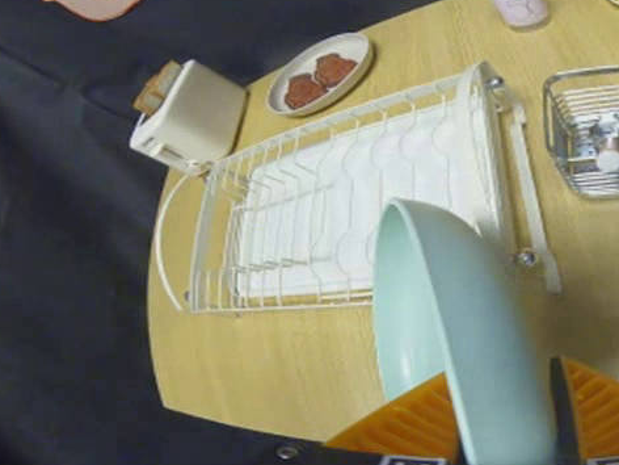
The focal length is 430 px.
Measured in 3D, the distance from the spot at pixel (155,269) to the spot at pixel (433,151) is 55.1cm.
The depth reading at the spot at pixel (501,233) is 28.7cm.
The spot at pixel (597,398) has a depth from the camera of 9.0cm.
